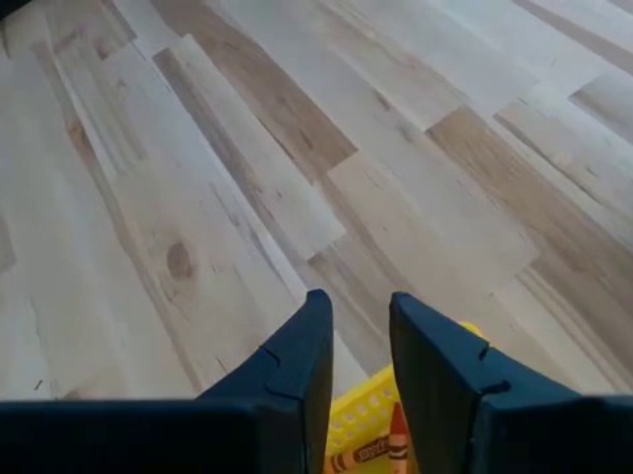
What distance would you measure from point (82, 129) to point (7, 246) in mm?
122

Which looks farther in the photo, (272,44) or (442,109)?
(272,44)

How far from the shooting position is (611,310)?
23.0 centimetres

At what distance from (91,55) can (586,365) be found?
19.87 inches

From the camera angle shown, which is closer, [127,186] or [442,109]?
[442,109]

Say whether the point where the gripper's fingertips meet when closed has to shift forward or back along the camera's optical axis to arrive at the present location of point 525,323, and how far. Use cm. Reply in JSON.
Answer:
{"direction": "forward", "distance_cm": 12.9}

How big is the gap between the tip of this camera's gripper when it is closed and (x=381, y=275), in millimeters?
164

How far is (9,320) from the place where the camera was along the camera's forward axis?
0.324 meters

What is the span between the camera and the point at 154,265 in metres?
0.314

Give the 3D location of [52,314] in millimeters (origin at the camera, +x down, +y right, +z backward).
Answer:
(57, -195, -317)

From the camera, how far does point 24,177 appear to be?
1.271 ft

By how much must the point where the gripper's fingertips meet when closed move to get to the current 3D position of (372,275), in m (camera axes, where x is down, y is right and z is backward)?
(0.006, 0.023, -0.163)

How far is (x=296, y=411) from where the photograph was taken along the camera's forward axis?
53 mm

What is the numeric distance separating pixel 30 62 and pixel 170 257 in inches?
12.74

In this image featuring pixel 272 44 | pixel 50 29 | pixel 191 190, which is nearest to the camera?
pixel 191 190

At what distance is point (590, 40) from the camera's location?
0.307 meters

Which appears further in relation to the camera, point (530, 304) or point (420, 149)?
point (420, 149)

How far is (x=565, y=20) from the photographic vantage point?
32.0 cm

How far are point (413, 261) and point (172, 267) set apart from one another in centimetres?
17.0

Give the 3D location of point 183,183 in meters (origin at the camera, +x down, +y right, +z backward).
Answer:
(-0.042, -0.105, -0.340)

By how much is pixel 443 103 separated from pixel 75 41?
39.8 centimetres

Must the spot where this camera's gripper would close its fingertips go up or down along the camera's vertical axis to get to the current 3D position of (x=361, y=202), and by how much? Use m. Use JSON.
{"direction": "up", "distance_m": 0.043}

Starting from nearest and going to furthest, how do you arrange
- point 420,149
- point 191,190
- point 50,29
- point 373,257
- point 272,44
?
point 373,257 < point 420,149 < point 191,190 < point 272,44 < point 50,29

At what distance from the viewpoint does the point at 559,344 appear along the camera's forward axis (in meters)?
0.229

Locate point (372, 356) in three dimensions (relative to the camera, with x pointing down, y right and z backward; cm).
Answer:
(7.0, 3.3, -25.1)

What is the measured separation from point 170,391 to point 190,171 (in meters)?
0.168

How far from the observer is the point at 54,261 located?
1.107ft
